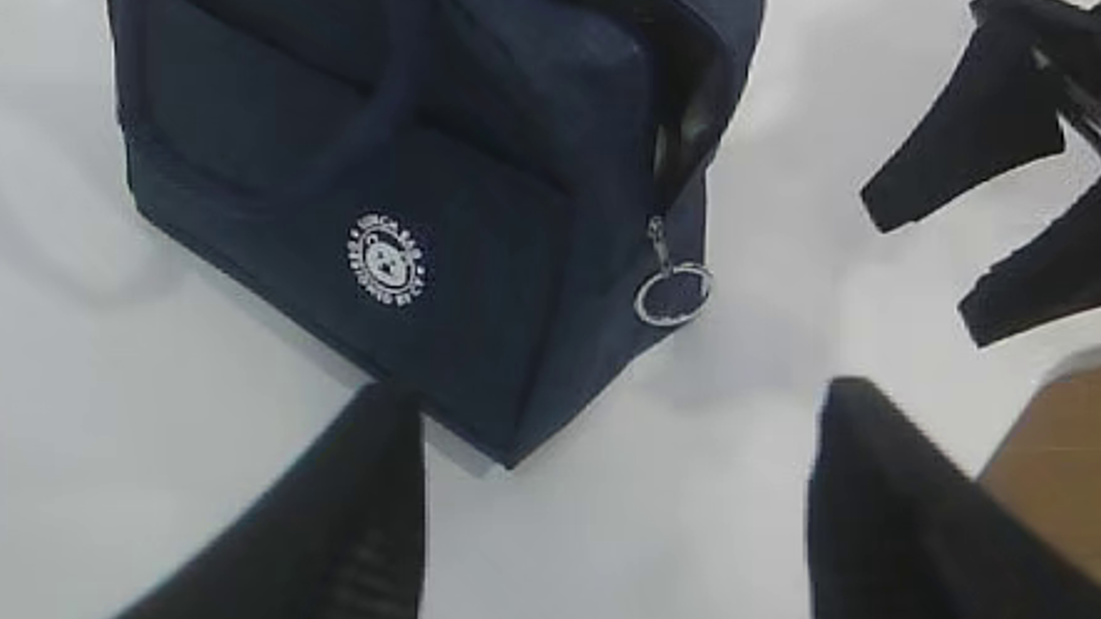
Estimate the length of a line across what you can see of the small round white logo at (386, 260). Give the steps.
Physical size ≈ 3.6 cm
Endpoints: (359, 219), (414, 301)
Size in the image = sqrt((414 - 359)^2 + (301 - 219)^2) = 99 px
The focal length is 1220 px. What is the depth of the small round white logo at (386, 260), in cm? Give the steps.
Distance = focal length * physical size / size in the image = 1220 * 3.6 / 99 = 44.4 cm
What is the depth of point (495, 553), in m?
0.42
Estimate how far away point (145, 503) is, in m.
0.43
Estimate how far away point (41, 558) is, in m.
0.41
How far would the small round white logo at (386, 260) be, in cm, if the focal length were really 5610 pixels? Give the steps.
Distance = focal length * physical size / size in the image = 5610 * 3.6 / 99 = 204.0 cm
